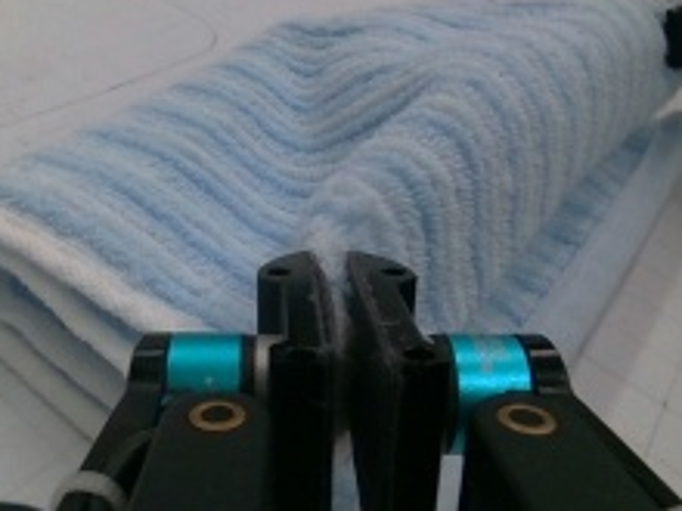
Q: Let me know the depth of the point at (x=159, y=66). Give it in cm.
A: around 25.7 cm
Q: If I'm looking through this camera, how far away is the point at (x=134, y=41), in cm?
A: around 26.7 cm
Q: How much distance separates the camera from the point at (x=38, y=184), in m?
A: around 0.143 m
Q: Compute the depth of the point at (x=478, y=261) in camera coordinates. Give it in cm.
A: around 16.9 cm
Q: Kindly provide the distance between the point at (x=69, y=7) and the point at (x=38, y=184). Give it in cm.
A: around 16.8 cm
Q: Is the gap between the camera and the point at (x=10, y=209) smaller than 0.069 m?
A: no
